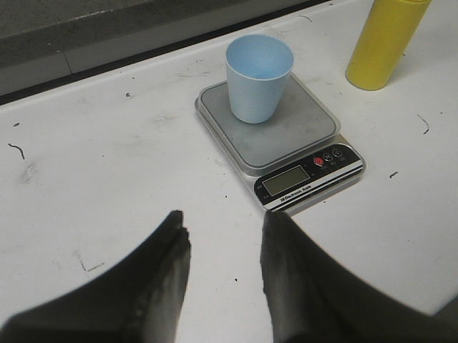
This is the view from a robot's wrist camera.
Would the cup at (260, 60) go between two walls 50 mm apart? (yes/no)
No
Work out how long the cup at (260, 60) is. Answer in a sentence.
Tip to tip, the cup at (260, 60) measures about 101 mm.
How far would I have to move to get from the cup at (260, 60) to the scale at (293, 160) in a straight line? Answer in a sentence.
Measured in 3D, the distance from the cup at (260, 60) to the scale at (293, 160) is 127 mm.
